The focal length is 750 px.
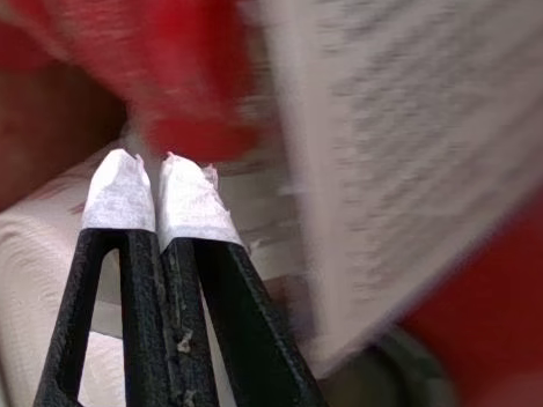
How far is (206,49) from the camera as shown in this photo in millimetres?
226

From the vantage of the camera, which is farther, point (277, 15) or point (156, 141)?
point (156, 141)

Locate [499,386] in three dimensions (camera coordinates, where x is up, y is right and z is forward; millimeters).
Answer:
(-84, 101, 374)

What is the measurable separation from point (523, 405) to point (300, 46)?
0.917ft

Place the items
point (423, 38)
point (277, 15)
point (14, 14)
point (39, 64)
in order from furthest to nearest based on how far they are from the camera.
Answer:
point (39, 64) > point (14, 14) > point (423, 38) > point (277, 15)

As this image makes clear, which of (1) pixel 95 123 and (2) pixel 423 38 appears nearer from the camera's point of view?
(2) pixel 423 38

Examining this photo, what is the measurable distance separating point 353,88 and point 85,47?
131 mm

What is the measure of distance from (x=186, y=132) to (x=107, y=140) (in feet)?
0.719

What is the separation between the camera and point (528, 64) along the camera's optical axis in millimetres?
211

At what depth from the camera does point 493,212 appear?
228mm

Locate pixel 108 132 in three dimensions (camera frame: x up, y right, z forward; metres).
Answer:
(0.045, -0.103, 0.465)

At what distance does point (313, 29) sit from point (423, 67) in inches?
1.58

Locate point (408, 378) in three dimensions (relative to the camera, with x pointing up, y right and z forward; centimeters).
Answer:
(-8.1, 6.0, 37.0)

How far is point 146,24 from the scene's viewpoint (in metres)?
0.230

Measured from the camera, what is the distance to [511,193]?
0.762ft

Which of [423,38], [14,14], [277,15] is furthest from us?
[14,14]

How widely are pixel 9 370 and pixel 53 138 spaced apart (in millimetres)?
164

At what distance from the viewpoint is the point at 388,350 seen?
0.382 m

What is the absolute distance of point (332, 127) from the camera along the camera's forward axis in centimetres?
15.6

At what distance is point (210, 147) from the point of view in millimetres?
263

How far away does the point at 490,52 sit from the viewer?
7.57 inches

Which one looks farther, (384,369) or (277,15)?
(384,369)

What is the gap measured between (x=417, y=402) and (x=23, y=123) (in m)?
0.256
